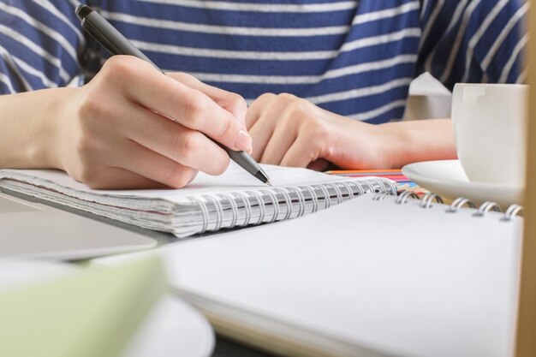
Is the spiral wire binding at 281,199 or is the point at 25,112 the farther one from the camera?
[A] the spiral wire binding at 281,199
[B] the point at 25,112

[B]

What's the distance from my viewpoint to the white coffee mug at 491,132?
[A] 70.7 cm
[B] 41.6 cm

[A]

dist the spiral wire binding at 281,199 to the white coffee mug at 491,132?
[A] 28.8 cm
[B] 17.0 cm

[B]

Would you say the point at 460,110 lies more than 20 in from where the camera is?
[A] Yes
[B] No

[A]

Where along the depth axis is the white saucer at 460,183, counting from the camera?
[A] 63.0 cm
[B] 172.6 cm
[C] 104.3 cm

[A]

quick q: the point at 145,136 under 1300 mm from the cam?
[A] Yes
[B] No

[A]

